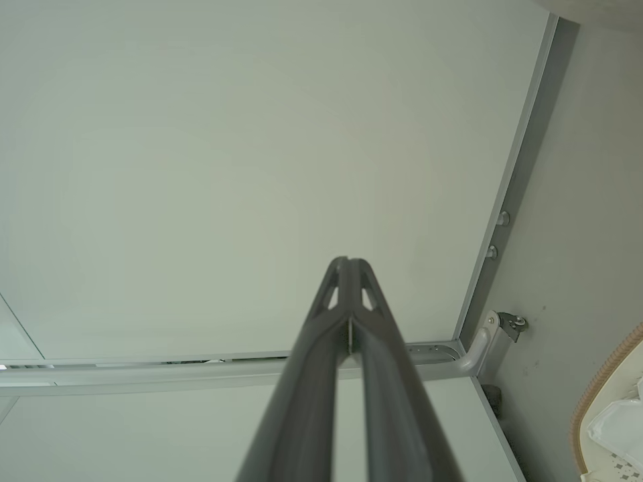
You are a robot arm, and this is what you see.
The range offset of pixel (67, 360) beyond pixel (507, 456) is 24.4 centimeters.
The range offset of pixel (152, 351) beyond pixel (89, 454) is 24.0 centimeters.
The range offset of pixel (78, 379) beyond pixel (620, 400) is 45.2 centimeters.
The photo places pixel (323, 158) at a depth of 65.4 centimeters.
